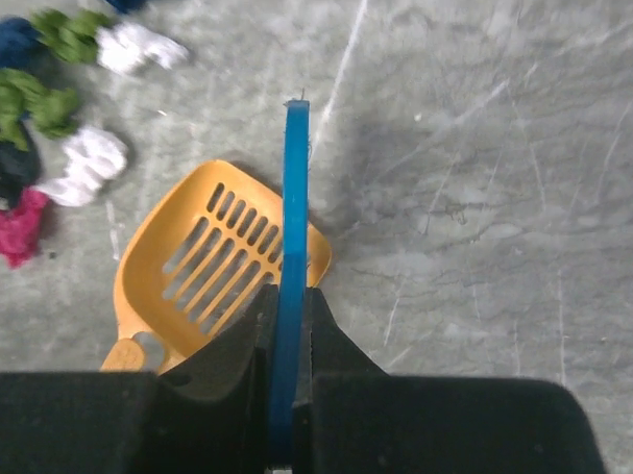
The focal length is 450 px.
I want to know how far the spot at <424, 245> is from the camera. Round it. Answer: Its depth is about 26 cm.
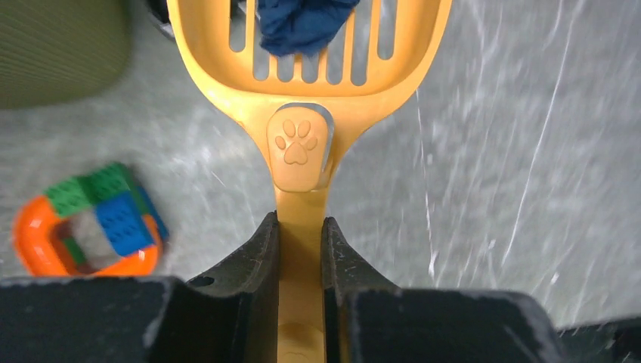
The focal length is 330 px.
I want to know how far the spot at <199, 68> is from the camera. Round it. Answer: Its depth is about 12 cm.
